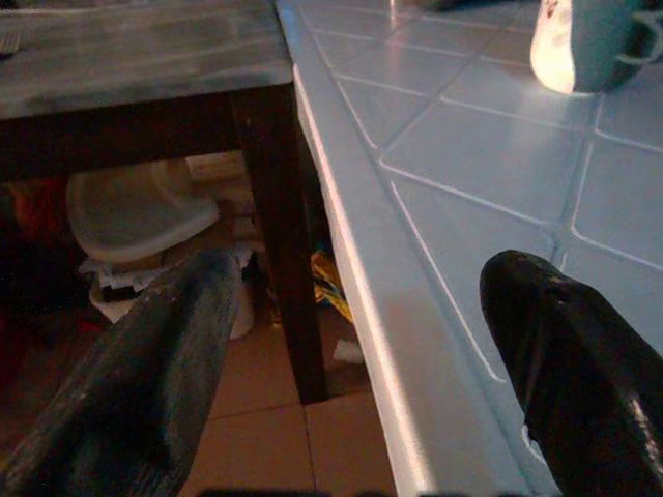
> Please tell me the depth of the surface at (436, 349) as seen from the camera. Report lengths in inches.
5.9 inches
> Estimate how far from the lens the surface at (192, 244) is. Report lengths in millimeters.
905 millimeters
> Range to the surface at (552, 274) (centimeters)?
8.4 centimeters
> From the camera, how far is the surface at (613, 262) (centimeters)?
17.7 centimeters
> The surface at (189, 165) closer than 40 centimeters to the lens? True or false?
False
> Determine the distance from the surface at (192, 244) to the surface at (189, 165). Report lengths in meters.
0.228 meters
